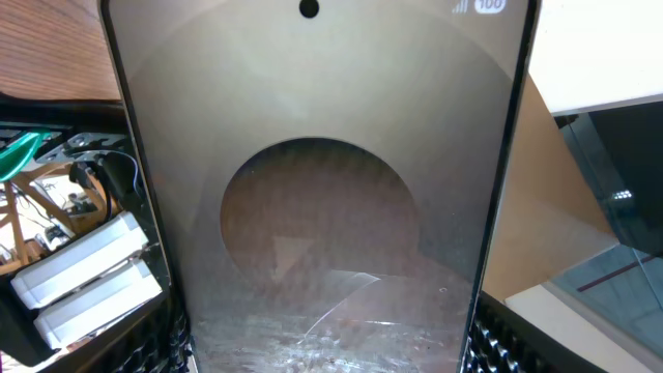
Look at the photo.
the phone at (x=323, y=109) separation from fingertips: 6 centimetres
